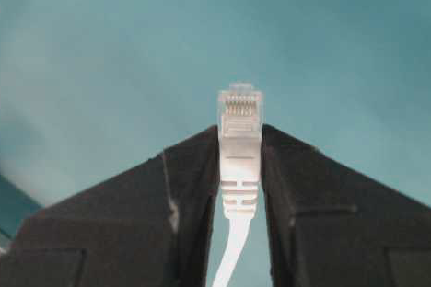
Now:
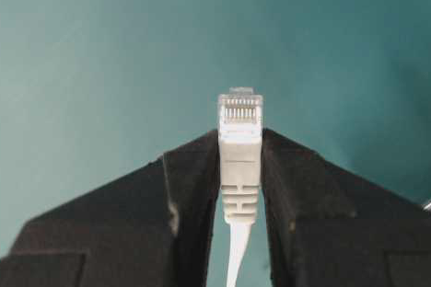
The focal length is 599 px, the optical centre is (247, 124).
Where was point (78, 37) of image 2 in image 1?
out of view
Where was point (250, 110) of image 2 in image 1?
moved
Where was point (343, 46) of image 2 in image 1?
out of view
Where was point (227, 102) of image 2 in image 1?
moved
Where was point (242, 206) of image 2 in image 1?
moved
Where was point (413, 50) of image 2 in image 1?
out of view
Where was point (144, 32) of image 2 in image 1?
out of view
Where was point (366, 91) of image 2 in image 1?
out of view
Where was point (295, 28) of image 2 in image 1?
out of view
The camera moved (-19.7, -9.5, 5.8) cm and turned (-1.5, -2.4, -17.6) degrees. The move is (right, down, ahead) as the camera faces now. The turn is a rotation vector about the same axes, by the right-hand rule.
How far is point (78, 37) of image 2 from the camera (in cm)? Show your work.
In image 1: out of view, so can't triangulate
Estimated depth: about 22.8 cm
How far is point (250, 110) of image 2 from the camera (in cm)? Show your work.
In image 1: it moved, so can't triangulate
Estimated depth: about 14.6 cm
